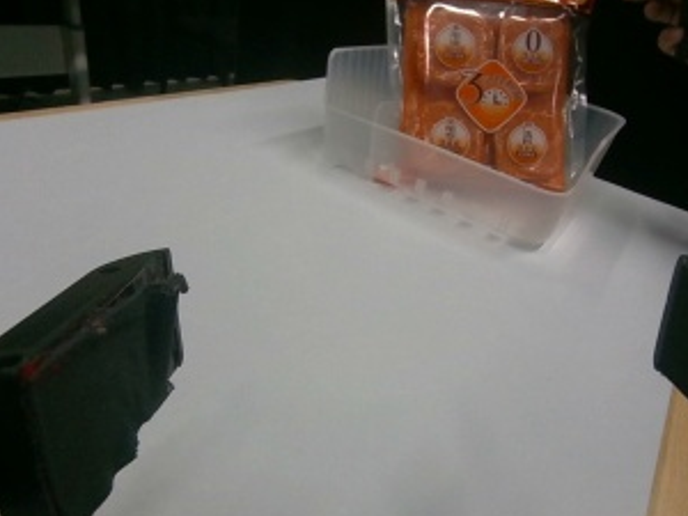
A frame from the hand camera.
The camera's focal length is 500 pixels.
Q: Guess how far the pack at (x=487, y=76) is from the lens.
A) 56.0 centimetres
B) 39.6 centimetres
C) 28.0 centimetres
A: B
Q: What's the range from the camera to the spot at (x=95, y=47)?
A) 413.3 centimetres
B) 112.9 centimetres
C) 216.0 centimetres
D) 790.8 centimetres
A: C
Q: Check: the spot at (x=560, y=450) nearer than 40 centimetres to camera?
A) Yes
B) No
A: A
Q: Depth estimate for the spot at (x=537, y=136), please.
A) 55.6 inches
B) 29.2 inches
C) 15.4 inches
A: C
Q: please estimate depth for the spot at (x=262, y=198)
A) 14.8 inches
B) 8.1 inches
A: A
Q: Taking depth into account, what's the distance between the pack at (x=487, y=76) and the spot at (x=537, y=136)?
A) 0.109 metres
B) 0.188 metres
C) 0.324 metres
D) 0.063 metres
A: D
